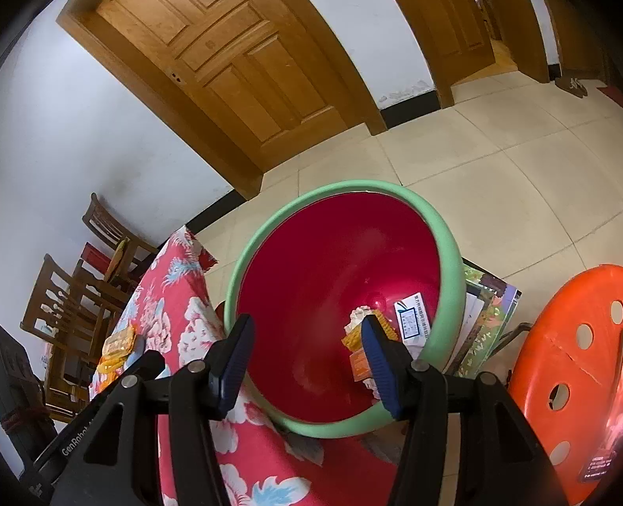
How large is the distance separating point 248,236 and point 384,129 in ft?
3.151

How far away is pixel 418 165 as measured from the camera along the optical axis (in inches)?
36.12

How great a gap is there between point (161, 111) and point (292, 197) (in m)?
0.916

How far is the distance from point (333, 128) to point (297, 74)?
0.420 metres

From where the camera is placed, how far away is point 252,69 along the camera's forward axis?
1.034m

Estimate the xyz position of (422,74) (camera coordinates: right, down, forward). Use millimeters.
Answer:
(565, -908, 881)

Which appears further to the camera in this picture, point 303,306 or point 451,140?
point 451,140

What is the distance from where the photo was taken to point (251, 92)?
1.150 metres

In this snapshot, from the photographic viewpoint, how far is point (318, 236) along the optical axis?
30.6cm

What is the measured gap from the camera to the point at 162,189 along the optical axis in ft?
4.623

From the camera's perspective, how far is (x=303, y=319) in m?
0.353

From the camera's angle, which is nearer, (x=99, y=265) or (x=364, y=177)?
(x=364, y=177)

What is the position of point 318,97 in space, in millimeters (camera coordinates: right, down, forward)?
(43, -903, 1202)

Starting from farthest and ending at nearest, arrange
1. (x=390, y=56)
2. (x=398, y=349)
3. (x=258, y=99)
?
(x=258, y=99), (x=390, y=56), (x=398, y=349)

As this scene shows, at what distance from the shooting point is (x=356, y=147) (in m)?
1.218

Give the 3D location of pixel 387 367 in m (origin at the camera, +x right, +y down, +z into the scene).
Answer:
(0.027, 0.040, 0.076)

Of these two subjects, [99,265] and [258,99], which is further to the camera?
[99,265]

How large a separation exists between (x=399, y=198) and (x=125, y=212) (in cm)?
206.6

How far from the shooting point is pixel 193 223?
1.687m

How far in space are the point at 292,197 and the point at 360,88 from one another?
68.6 centimetres

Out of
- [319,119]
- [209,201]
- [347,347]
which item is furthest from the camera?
[209,201]

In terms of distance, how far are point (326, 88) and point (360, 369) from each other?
1386mm

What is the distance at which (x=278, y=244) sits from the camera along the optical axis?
0.983ft
